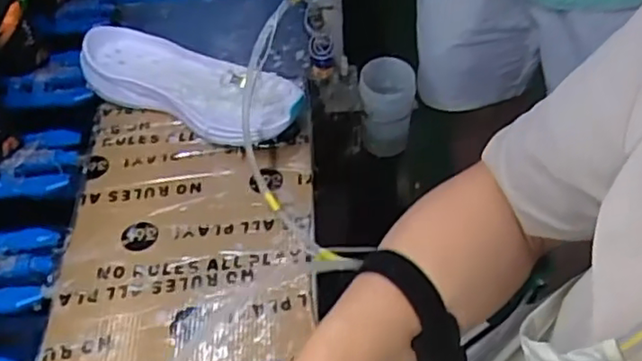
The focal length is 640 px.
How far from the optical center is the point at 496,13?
2.804ft

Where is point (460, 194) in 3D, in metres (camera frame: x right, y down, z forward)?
(0.094, 0.010, 0.421)

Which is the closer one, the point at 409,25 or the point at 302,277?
the point at 302,277

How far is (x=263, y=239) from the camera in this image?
621mm

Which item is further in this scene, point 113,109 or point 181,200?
point 113,109

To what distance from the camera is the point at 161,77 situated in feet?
2.388

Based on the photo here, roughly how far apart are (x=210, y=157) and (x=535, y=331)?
41.8cm

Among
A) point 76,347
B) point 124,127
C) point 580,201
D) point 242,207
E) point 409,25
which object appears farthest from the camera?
point 409,25

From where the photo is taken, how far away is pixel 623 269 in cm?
27.1

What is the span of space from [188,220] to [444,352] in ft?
1.073

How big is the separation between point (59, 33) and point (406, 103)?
50.9cm

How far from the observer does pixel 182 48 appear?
29.96 inches

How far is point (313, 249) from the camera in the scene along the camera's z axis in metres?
0.578

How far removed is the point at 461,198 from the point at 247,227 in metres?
0.271

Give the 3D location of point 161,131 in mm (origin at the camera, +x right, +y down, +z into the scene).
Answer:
(-177, -54, 719)

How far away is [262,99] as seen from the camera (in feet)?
2.237

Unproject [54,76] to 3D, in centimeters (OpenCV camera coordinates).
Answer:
(-34.8, -13.6, 85.7)

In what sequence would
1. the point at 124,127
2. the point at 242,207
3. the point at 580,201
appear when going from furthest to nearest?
the point at 124,127 > the point at 242,207 > the point at 580,201

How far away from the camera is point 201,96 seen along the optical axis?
0.719 meters

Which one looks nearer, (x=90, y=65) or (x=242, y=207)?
(x=242, y=207)

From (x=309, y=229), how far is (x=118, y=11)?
0.508 m

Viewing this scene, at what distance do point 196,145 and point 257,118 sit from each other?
0.085 m

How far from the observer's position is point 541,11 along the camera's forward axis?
0.781 m
